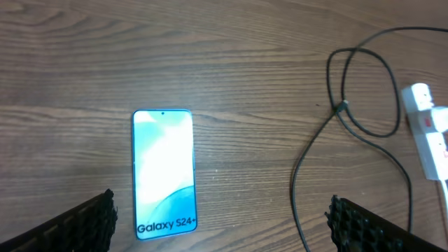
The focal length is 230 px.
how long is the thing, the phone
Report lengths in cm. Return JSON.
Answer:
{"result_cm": 15.7}
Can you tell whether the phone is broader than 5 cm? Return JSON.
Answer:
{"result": true}
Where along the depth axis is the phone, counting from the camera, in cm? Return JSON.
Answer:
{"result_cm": 29.4}
